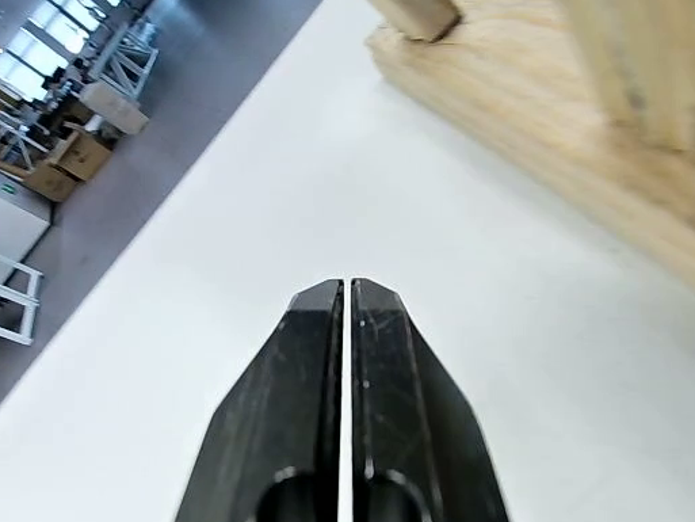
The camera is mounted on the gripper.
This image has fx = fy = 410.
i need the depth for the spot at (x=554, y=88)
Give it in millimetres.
about 139 mm
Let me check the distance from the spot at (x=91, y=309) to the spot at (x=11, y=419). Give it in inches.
about 4.7 in
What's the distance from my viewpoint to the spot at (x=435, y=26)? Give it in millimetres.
about 196 mm
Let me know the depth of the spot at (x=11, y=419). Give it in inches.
about 14.4 in
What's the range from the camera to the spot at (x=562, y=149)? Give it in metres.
about 0.127 m
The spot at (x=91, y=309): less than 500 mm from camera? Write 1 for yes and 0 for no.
1
